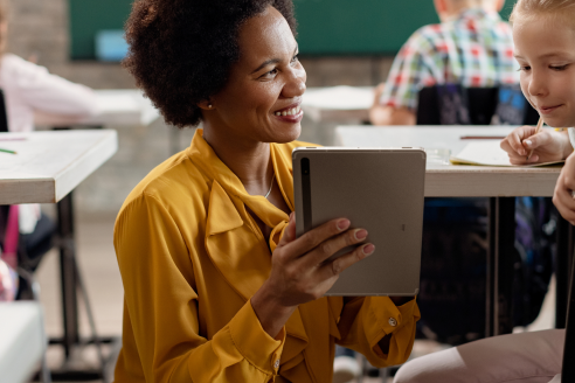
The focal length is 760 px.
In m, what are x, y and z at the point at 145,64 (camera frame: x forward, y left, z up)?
(1.14, 0.21, 0.19)

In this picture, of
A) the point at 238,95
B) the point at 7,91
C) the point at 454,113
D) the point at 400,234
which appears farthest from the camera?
the point at 7,91

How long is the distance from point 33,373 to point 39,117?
243cm

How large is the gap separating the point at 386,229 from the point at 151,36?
0.46 m

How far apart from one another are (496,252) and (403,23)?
11.0 ft

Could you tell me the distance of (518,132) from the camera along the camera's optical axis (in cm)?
128

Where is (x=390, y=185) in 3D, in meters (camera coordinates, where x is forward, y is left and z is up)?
(0.90, -0.12, 0.01)

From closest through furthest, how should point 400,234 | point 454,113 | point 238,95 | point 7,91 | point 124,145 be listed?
point 400,234
point 238,95
point 454,113
point 7,91
point 124,145

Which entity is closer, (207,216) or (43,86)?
(207,216)

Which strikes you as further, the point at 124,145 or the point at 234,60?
the point at 124,145

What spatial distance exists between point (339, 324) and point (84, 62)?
381cm

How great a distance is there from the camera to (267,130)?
1115 mm

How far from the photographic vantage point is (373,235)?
921mm

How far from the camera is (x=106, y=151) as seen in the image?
164cm

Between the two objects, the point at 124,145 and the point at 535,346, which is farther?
the point at 124,145

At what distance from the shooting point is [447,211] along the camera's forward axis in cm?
208

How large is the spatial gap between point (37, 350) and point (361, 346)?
87cm

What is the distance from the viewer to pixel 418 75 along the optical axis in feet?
7.98

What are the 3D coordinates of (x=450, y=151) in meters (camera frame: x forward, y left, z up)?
(1.41, -0.30, 0.07)

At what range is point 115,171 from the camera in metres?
4.85

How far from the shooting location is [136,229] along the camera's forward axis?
977 millimetres

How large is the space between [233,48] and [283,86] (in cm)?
9

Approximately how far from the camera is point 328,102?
120 inches
